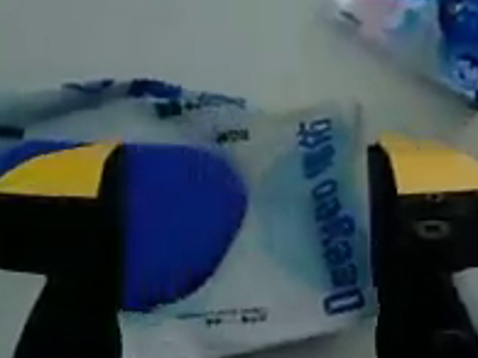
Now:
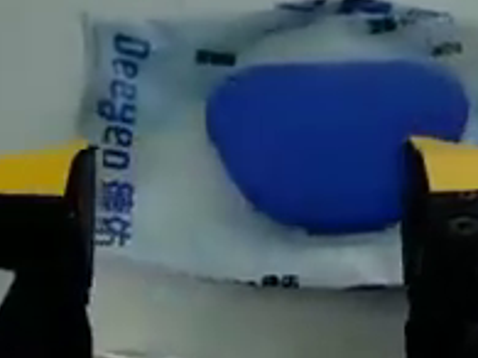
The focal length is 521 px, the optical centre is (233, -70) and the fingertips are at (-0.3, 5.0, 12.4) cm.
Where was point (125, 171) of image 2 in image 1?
out of view
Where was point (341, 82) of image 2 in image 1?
[126, 162]
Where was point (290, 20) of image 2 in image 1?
[76, 100]
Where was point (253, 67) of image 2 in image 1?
[35, 141]
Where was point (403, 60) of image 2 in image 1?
[186, 145]
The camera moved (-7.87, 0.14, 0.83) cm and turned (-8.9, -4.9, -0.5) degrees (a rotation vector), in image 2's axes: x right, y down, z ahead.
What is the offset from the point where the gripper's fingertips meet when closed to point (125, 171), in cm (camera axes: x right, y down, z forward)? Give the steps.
Match in image 1: out of view, so can't triangulate
Estimated depth ≈ 18.6 cm
Right of the camera ≈ -4.2 cm
Down from the camera ≈ 9.5 cm
From the fingertips = (right, down, depth) − fingertips = (-4.2, 9.5, 18.6) − (-0.3, 5.0, 12.4) = (-3.9, 4.5, 6.2) cm
If I closed now, would that point be between the fingertips? no
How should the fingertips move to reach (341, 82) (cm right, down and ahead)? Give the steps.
Match in image 1: (126, 162)
Lens distortion: too large to triangulate
Estimated depth ≈ 21.0 cm
Right of the camera ≈ 4.6 cm
Down from the camera ≈ 6.4 cm
From the fingertips = (right, down, depth) − fingertips = (4.6, 6.4, 21.0) − (-0.3, 5.0, 12.4) = (4.9, 1.4, 8.6) cm
If I closed now, would that point be between the fingertips? no
